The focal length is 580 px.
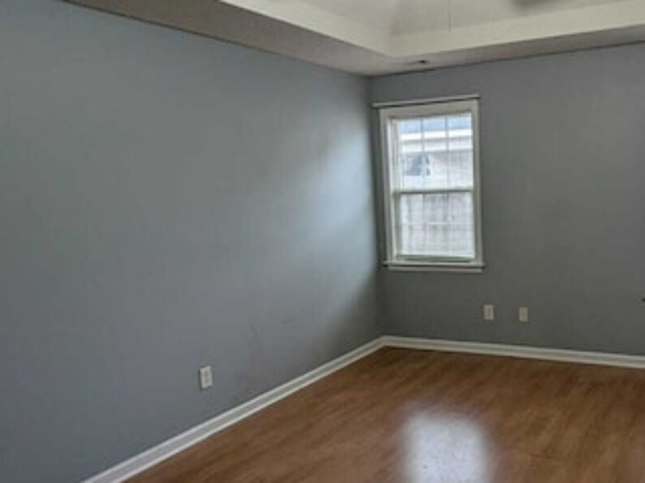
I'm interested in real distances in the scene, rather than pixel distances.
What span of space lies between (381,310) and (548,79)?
7.97 ft

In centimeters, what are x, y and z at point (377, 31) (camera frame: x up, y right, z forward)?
(146, 42, 421)

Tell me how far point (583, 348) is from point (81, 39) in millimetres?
3778

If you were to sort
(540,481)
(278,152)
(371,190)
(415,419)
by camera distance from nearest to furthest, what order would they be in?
(540,481) → (415,419) → (278,152) → (371,190)

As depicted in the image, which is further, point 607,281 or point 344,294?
point 344,294

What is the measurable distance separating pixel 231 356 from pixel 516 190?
8.09 feet

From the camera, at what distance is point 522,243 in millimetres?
4461

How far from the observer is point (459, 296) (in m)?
4.85

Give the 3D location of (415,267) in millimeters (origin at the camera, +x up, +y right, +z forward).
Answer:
(-238, 844, 5055)

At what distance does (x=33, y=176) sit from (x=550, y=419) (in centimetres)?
298

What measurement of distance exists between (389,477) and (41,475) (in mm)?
1592

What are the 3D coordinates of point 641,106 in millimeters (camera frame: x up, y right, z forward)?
(969, 2268, 3849)

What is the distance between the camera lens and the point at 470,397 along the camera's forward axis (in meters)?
3.82

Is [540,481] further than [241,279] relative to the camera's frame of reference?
No

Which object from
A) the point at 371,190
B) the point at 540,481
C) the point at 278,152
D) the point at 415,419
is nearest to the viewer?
the point at 540,481

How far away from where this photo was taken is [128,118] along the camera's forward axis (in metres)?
3.33

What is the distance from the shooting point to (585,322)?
165 inches

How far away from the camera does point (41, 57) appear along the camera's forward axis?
2993 millimetres

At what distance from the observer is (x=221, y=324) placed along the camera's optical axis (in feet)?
12.5

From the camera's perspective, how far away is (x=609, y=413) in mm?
3249

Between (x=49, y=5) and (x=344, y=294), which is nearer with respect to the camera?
(x=49, y=5)

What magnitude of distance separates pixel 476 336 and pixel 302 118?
226 cm

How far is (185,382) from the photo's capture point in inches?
140
